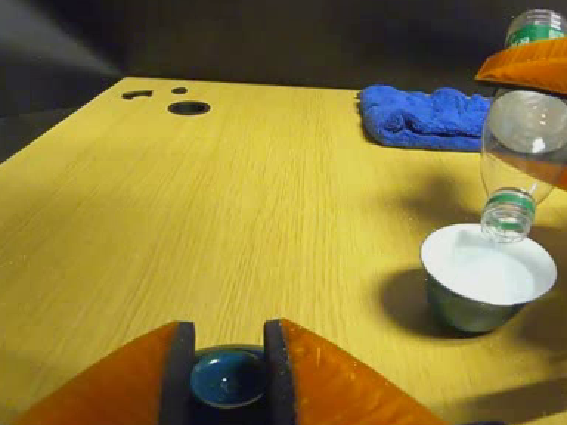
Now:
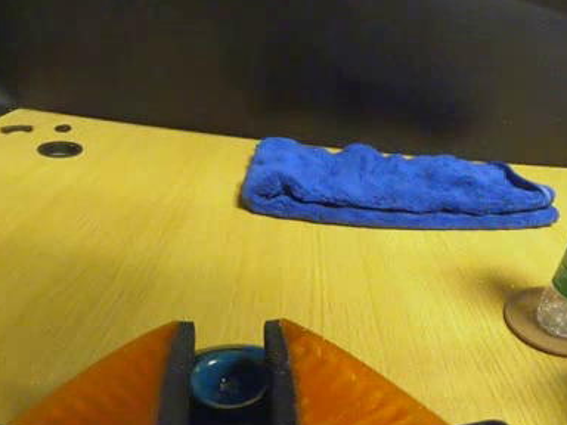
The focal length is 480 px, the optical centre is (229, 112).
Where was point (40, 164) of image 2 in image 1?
[176, 123]
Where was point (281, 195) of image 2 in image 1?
[404, 129]
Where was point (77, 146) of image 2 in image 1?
[203, 104]
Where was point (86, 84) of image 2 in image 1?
[196, 50]
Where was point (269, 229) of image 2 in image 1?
[400, 160]
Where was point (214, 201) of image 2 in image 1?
[347, 138]
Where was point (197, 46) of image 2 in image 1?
[307, 10]
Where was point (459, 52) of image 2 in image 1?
[524, 8]
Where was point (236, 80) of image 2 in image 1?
[342, 38]
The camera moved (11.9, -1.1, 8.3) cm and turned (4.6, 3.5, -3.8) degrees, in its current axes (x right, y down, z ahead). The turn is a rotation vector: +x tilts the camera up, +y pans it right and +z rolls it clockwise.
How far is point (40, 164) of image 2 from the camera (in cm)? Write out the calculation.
In image 1: (176, 123)
Lens distortion: too large to triangulate
Depth ~ 52.5 cm
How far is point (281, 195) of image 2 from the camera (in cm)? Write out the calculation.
In image 1: (404, 129)
Lens distortion: too large to triangulate
Depth ~ 46.2 cm
